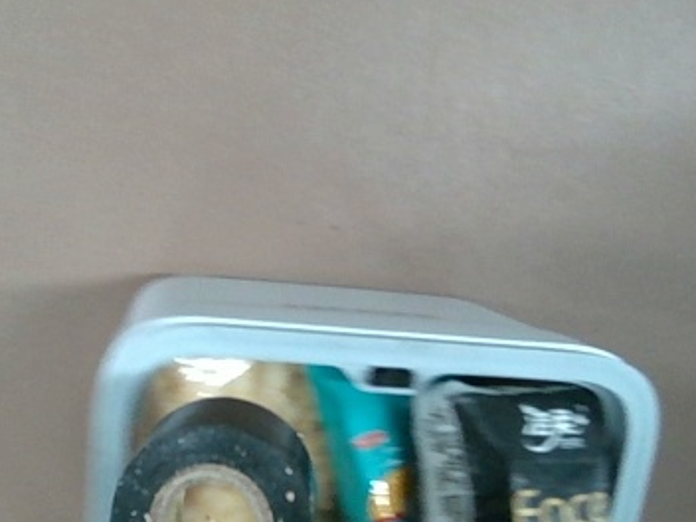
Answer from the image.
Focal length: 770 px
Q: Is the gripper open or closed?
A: Can't tell; no gripper is visible.
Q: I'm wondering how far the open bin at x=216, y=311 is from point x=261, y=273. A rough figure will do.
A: 11 centimetres
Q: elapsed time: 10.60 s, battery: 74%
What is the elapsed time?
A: The elapsed time is 10.60 s.
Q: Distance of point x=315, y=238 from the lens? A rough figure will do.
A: 30 centimetres
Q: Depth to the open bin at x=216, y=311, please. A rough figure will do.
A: 20 centimetres
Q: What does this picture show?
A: A blurry view of a light-coloured open container on a plain brownish surface, holding a roll of black tape, a teal packet, a black packet with pale lettering and something tan and shiny.
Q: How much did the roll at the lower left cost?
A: I can't tell its price from the photo.
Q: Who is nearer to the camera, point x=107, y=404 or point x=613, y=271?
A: point x=107, y=404
